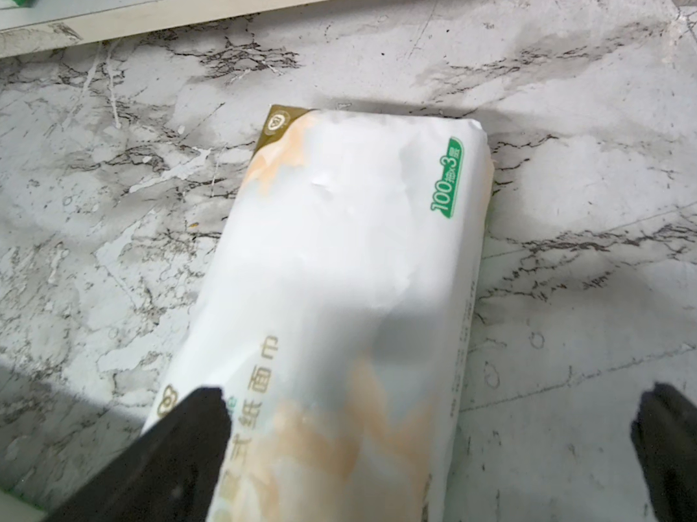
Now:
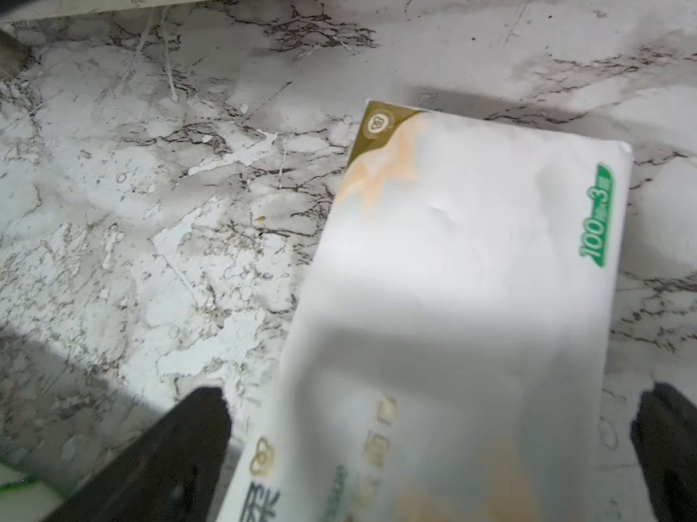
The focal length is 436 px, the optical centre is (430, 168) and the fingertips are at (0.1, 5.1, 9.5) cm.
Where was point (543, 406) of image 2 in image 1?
[395, 331]
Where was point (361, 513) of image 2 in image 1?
[245, 432]
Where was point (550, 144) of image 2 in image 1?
[414, 125]
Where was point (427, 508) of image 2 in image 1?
[299, 419]
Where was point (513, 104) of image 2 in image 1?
[416, 106]
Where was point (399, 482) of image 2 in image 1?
[277, 401]
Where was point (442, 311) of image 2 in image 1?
[318, 265]
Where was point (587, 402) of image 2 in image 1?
[433, 327]
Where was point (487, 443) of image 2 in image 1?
[349, 363]
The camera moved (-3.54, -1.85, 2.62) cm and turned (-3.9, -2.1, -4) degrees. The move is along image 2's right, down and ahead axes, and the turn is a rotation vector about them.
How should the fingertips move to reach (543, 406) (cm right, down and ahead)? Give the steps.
Same point in image 1: (395, 331)
Lens distortion: small
Corrected for the turn = (395, 331) rotated by (3.9, 2.1, 4) degrees = (402, 295)
Disparity in x = 402 - 543 = -141 px
Pixels from centre = 402 - 430 = -28 px
Depth = (focal length · move right - pixels from centre · move ahead) / disparity = (436 · (-3.54) - (-28) · 2.62) / (-141) = (-1543.44 - (-73.36)) / (-141) = -1470.08 / (-141) = 10.4 cm
Right of the camera ≈ 2.7 cm
Down from the camera ≈ 5.3 cm
Offset = (right, down, depth) - fingertips = (2.7, 5.3, 10.4) - (0.1, 5.1, 9.5) = (2.6, 0.2, 0.9) cm
Would the fingertips close on that exact spot? maybe
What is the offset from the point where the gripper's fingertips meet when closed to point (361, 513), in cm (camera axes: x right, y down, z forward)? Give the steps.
Same point in image 1: (245, 432)
Lens distortion: small
Corrected for the turn = (245, 432) rotated by (3.9, 2.1, 4) degrees = (254, 377)
Disparity in y = 377 - 513 = -136 px
Pixels from centre = 377 - 168 = 209 px
Depth = (focal length · move down - pixels from centre · move ahead) / disparity = (436 · (-1.85) - 209 · 2.62) / (-136) = (-806.6 - 547.58) / (-136) = -1354.18 / (-136) = 10.0 cm
Right of the camera ≈ -1.6 cm
Down from the camera ≈ 7.4 cm
Offset = (right, down, depth) - fingertips = (-1.6, 7.4, 10.0) - (0.1, 5.1, 9.5) = (-1.7, 2.3, 0.5) cm
Would the fingertips close on that exact spot? no
